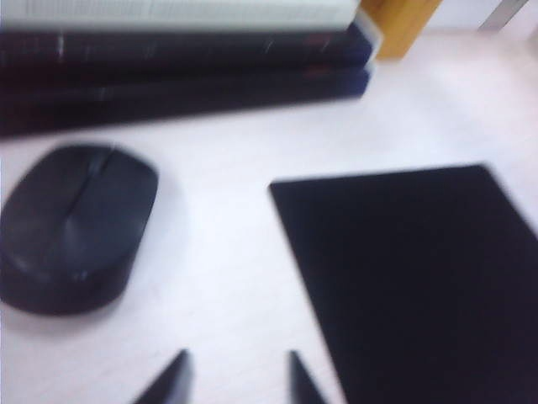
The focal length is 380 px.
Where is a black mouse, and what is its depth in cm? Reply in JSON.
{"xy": [73, 220], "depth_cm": 16.6}
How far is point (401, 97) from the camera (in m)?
0.366
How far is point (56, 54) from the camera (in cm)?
19.8
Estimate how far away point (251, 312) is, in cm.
20.4
